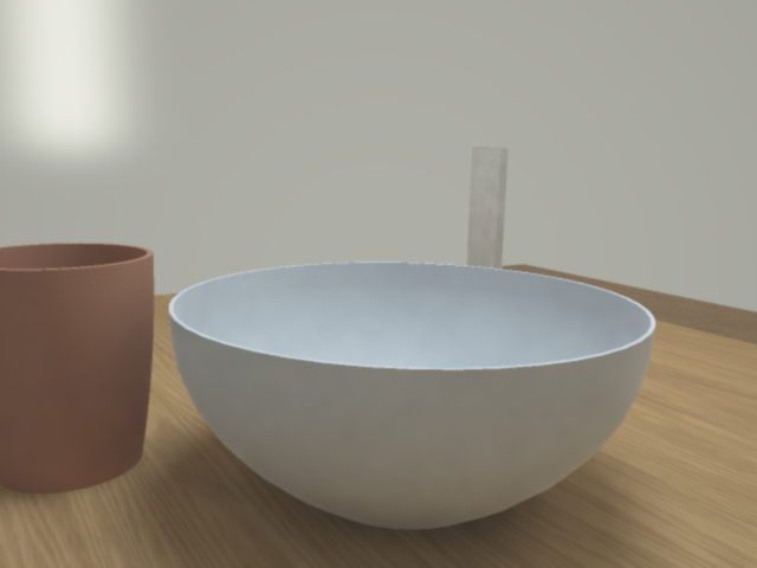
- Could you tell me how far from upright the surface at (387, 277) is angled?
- Around 3 deg
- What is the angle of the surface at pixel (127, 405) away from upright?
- Around 7 deg
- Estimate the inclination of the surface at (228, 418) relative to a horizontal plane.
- Around 70 deg
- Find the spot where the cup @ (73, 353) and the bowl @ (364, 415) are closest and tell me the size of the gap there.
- Around 1.9 cm
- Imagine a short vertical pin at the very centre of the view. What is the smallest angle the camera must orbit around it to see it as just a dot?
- Around 79 deg
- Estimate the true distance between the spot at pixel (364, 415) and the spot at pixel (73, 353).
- Around 16.0 cm
